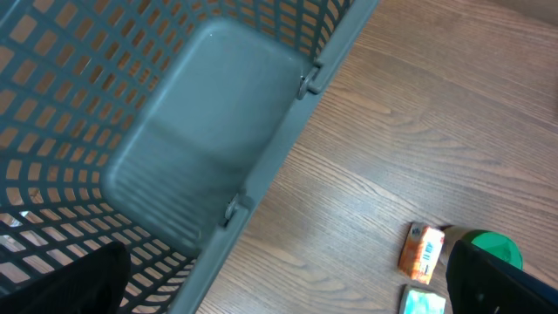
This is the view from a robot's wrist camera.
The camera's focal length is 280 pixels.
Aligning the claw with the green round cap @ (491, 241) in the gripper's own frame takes 26 cm right and 17 cm down.
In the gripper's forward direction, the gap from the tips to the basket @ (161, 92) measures 39 cm.
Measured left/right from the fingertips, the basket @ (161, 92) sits 20 cm left.
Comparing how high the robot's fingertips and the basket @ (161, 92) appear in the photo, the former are lower.
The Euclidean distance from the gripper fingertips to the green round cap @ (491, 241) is 37 cm.
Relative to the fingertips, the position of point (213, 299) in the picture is lower.
